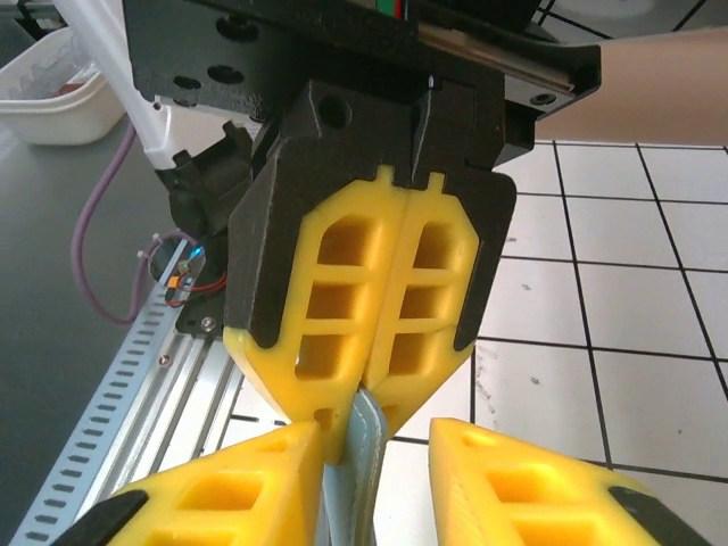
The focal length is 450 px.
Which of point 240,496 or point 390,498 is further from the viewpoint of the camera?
point 390,498

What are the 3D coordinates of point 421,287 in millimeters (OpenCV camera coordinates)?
(12, 2, 95)

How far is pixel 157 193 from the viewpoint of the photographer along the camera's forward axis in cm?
56.8

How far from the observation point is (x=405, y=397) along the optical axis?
0.326ft

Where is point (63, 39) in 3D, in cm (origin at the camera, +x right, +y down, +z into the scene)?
(-46.8, -37.1, 69.2)

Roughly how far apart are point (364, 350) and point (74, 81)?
2.547 ft

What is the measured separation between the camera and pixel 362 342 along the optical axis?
3.52 inches

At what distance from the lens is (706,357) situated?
0.378 m

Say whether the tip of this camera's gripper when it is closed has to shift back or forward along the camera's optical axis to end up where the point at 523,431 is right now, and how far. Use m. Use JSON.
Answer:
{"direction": "forward", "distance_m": 0.258}

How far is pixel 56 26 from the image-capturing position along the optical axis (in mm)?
1011

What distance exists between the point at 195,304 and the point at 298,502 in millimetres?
399

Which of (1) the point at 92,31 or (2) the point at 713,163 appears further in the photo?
(2) the point at 713,163

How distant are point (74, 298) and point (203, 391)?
0.199 m

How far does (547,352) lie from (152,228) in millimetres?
450

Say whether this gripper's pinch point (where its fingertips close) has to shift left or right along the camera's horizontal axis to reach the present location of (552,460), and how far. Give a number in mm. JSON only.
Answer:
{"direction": "right", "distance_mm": 28}

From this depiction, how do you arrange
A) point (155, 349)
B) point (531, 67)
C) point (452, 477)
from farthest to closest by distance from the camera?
point (155, 349), point (531, 67), point (452, 477)

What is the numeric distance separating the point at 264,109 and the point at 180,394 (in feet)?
1.128

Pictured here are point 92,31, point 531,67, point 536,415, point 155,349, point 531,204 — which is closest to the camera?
point 531,67

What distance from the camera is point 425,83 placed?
8.5 centimetres

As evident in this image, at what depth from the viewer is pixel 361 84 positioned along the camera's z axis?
0.283 feet

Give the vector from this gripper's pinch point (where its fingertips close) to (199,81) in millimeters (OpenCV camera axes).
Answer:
(-37, -76, 2)

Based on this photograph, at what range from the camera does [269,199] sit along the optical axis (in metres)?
0.076

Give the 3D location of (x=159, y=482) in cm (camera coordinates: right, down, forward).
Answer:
(-3.0, 3.1, 6.6)

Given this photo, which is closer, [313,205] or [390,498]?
[313,205]

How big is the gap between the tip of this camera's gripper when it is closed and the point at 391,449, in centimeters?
27.5

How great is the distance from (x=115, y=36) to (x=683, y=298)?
0.512 meters

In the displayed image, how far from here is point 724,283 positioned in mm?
422
